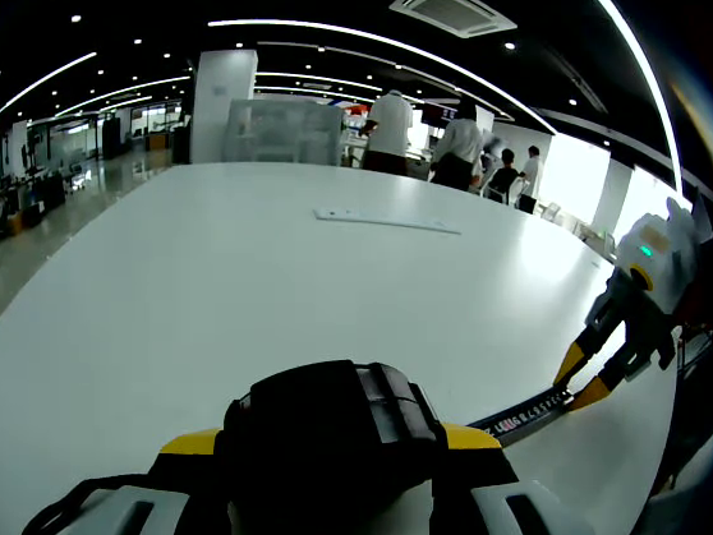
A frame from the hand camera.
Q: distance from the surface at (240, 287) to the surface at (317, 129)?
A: approx 1000 millimetres
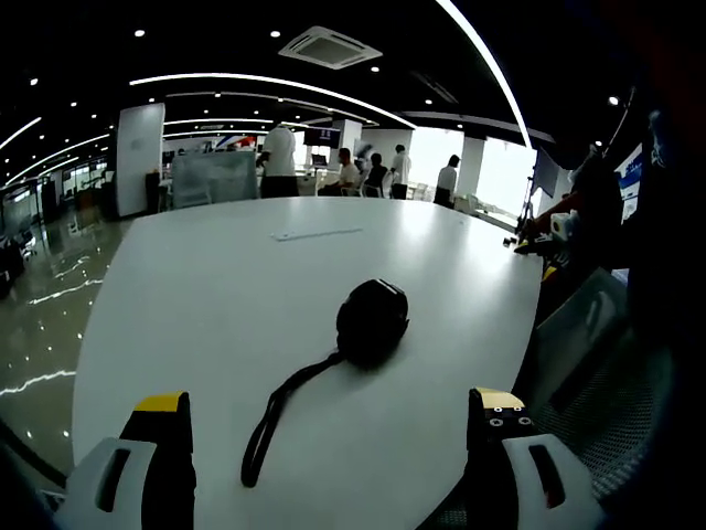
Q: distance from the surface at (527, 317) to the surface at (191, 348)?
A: approx 610 millimetres
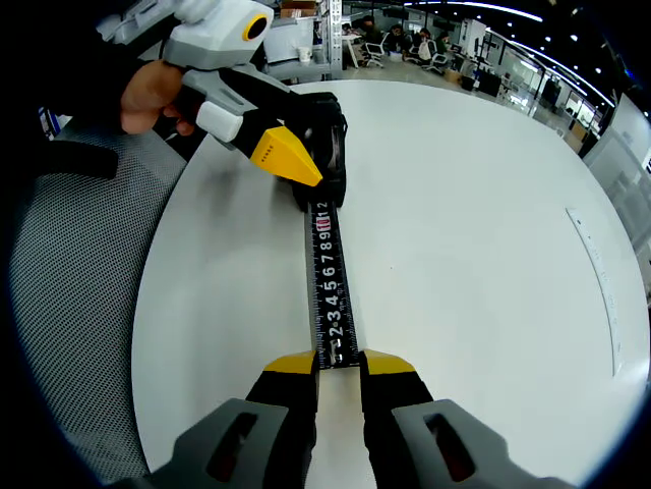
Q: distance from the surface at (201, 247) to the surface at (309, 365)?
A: approx 148 millimetres
